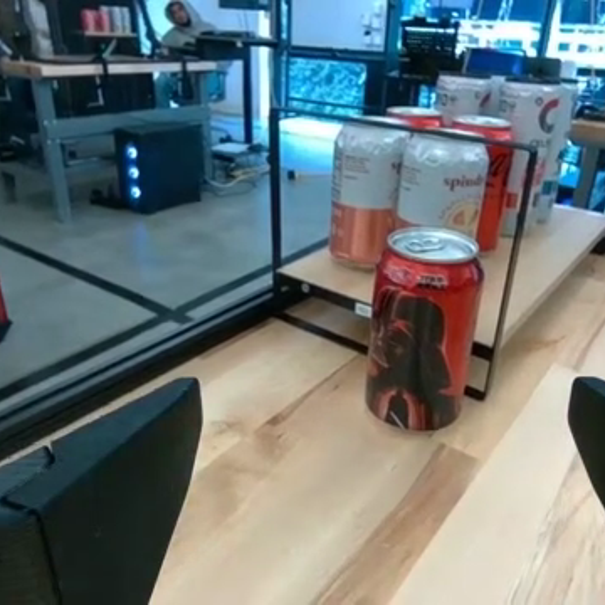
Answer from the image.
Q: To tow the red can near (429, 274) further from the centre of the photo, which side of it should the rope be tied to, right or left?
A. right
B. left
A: A
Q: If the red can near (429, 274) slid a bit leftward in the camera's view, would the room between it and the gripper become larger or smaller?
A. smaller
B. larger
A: A
